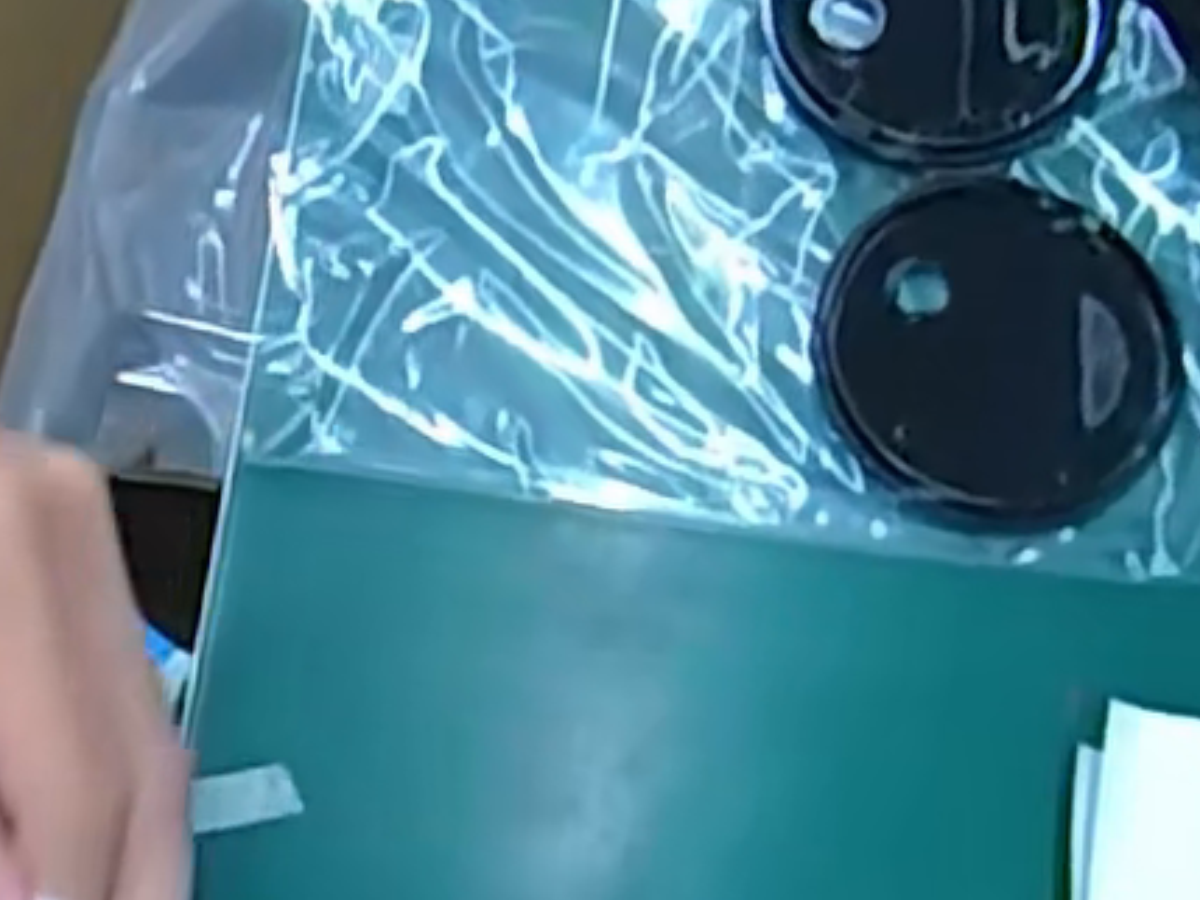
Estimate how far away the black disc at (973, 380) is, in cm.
37.0
